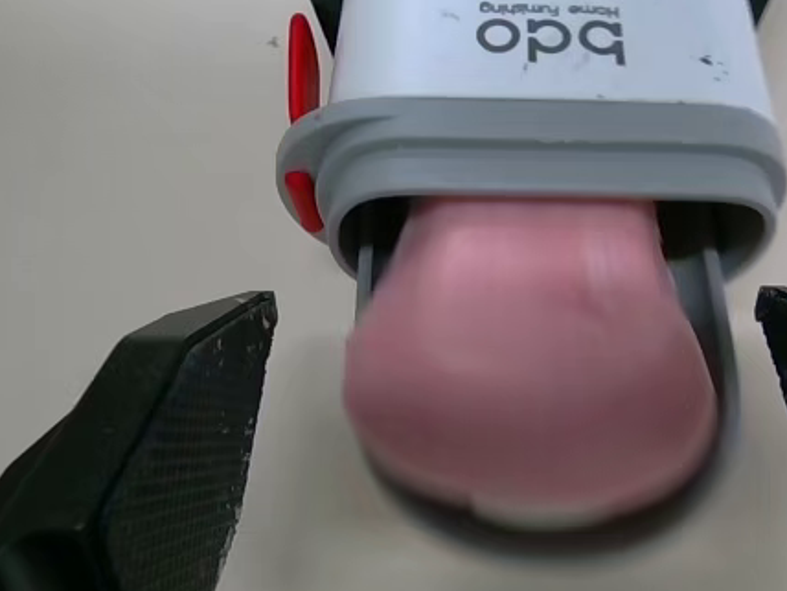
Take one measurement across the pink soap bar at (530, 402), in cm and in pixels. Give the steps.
Physical size ≈ 4.2 cm
Edge pixels: (530, 201), (530, 525)
Size in pixels = 525 − 201 = 324 px
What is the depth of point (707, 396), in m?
0.084
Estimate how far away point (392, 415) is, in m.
0.085
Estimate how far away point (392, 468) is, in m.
0.091
